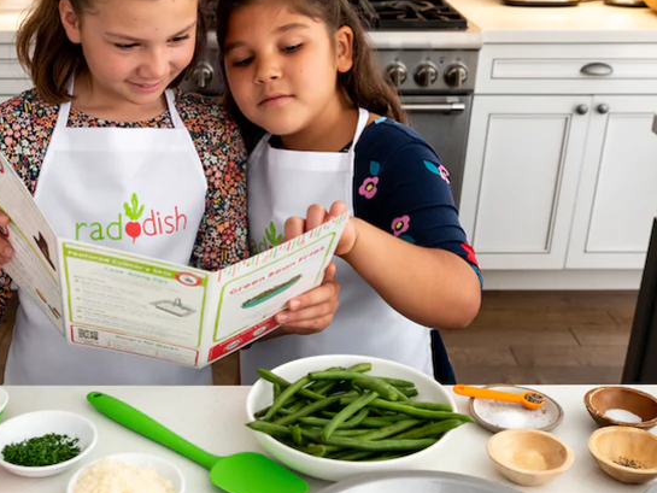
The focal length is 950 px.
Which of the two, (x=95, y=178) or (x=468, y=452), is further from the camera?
(x=95, y=178)

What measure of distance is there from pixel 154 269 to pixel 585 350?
2473mm

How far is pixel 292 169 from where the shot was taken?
1556 millimetres

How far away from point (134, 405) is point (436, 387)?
393 mm

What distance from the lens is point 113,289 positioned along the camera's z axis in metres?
1.10

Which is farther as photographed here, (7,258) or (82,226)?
(82,226)

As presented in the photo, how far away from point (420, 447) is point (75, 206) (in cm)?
70

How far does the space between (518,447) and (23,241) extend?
0.66 m

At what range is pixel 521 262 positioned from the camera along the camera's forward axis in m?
3.58

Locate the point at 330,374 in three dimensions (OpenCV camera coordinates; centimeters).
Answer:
(0, 16, 119)

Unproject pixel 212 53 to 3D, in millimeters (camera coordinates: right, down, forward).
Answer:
(-388, -648, 3152)

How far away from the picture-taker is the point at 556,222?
3520 mm

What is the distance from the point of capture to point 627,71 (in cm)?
332

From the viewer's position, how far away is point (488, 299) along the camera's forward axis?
363 centimetres

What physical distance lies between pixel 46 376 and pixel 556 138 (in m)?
2.29

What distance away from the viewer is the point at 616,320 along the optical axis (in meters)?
3.52

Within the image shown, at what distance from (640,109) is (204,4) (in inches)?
89.9

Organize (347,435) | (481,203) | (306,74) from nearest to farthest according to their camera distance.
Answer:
(347,435) → (306,74) → (481,203)

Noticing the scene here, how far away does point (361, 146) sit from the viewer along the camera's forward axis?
1528mm

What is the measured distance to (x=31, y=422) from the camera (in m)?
1.17

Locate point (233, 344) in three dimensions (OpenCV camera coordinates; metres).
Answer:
(-0.12, 0.13, 1.24)

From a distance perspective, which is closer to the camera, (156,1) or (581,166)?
(156,1)

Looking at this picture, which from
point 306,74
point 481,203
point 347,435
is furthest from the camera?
point 481,203
